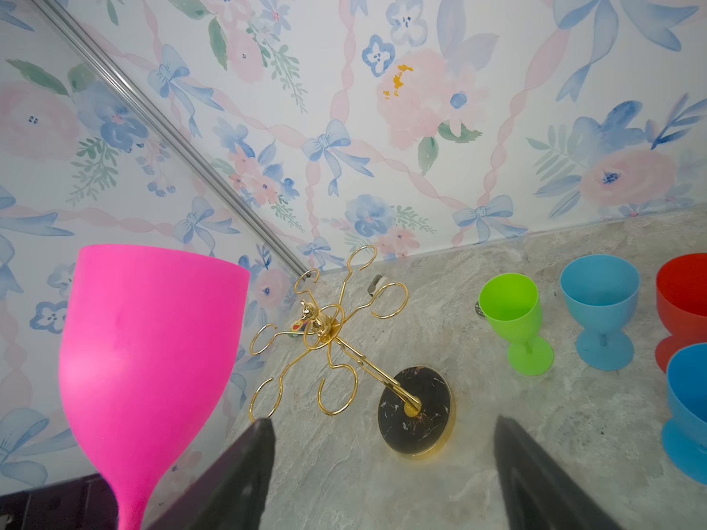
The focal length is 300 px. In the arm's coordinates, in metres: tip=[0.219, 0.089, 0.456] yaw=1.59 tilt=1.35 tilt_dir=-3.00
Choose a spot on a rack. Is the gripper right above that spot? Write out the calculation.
Rack: at (324, 326)
Where the gripper would land: below the image
Error right in the image ≈ -0.174 m
Error up in the image ≈ 0.204 m
Image right, in the arm's axes = (cos(yaw), sin(yaw)) = (cos(1.59), sin(1.59)) = (-0.019, 1.000)
Image up, in the arm's axes = (-sin(yaw), cos(yaw)) = (-1.000, -0.019)
Move = error right * image right + error up * image up = -0.174 * (-0.019, 1.000) + 0.204 * (-1.000, -0.019) = (-0.201, -0.178) m
Goal = tip + move = (0.219, 0.089) + (-0.201, -0.178) = (0.018, -0.089) m
Length of the move = sqrt((-0.201)^2 + (-0.178)^2) = 0.268 m
Lined up (within 0.02 m)? 0.268 >= 0.02, so no
